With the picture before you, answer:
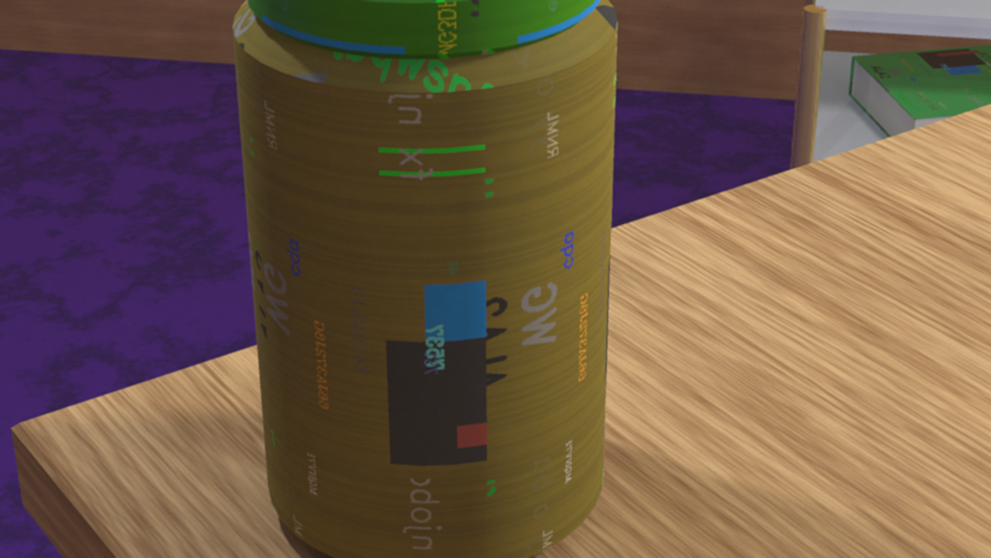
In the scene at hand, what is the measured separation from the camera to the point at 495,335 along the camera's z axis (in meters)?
0.404

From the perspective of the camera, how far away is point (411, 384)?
40.7cm

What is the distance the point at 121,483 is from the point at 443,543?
0.098m

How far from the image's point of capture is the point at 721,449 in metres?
0.489

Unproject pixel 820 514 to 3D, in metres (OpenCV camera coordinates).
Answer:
(0.082, 0.060, 0.463)

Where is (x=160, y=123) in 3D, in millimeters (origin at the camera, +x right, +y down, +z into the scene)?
(-526, -244, 2878)

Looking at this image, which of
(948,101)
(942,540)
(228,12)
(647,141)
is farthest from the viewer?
(228,12)

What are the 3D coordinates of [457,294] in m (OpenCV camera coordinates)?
(-0.008, 0.003, 0.396)

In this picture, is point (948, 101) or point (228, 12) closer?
point (948, 101)

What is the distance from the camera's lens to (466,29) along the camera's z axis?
0.371 metres

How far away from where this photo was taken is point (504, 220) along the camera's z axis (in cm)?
39.1

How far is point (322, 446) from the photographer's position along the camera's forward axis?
42.4cm

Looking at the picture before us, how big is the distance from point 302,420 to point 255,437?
0.073 m

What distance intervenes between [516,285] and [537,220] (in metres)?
0.015

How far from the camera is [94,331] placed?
231.6 cm

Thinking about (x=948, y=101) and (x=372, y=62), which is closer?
(x=372, y=62)

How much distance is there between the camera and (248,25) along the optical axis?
39.8 centimetres

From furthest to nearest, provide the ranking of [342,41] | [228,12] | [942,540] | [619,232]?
[228,12] > [619,232] > [942,540] > [342,41]

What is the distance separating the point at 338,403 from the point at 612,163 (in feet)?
0.273

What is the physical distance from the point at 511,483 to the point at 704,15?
2.549 m

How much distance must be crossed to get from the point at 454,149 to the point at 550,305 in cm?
4.8

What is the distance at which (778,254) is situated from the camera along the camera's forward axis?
58.5 centimetres

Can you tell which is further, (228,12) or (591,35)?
(228,12)
